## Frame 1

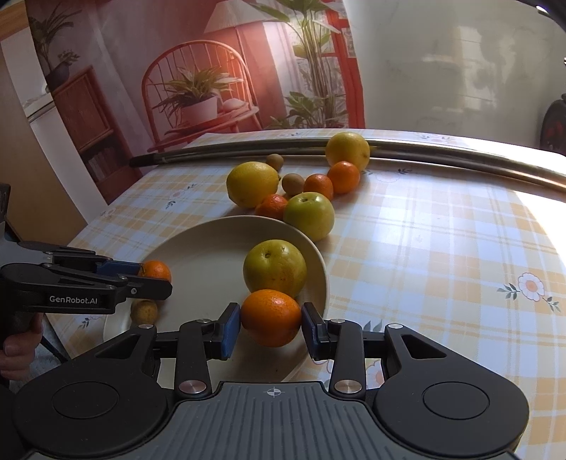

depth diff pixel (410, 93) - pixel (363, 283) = 82.7 centimetres
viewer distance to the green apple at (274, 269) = 17.6 centimetres
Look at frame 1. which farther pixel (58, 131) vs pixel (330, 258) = pixel (58, 131)
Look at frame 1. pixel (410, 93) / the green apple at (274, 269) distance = 135.9 centimetres
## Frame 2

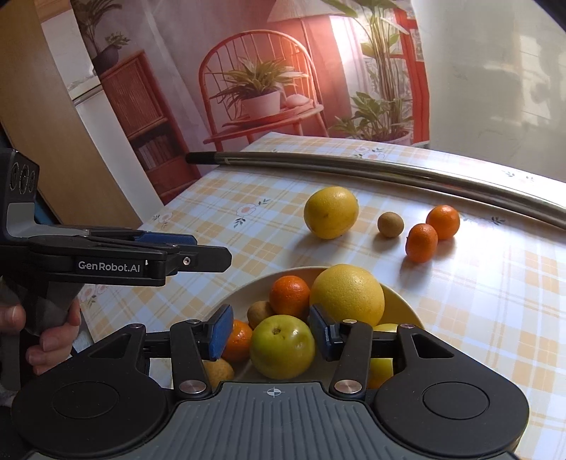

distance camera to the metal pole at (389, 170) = 32.5 centimetres
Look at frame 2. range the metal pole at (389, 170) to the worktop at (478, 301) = 21.3 centimetres
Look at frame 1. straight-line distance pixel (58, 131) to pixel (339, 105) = 121.3 centimetres
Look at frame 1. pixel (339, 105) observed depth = 102.1 centimetres
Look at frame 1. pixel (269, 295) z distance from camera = 13.6 centimetres
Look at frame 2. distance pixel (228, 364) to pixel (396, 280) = 16.8 centimetres
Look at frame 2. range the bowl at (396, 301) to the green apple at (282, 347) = 9.4 centimetres
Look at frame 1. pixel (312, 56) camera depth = 86.2 centimetres
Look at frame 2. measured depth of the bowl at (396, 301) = 18.2 centimetres
